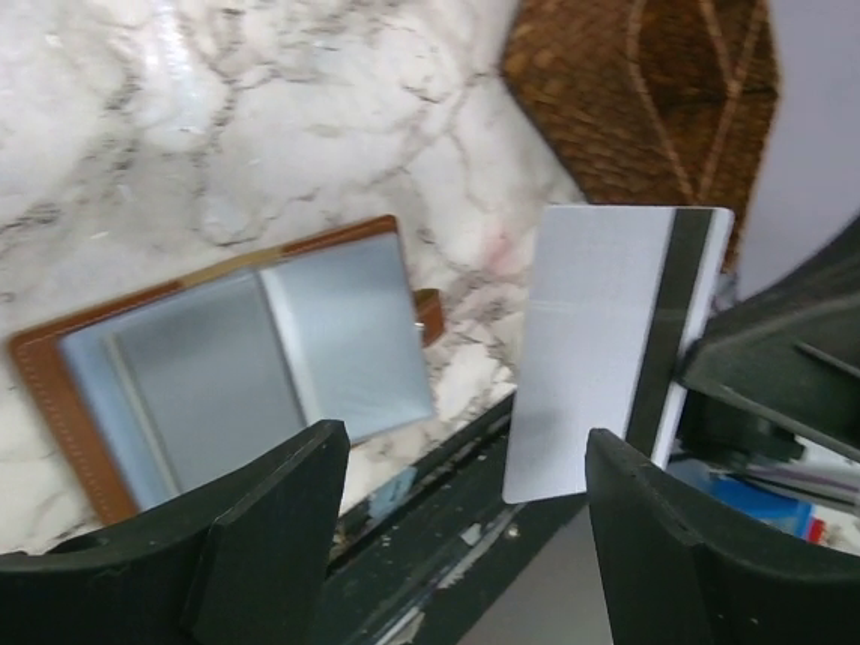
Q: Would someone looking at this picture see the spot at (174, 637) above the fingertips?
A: No.
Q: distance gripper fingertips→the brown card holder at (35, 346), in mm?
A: I'd put it at 144 millimeters.
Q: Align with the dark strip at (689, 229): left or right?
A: From what I can see, right.
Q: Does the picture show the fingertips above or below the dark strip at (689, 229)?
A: In the picture, the fingertips are below the dark strip at (689, 229).
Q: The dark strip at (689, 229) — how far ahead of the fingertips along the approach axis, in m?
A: 0.041 meters from the fingertips.
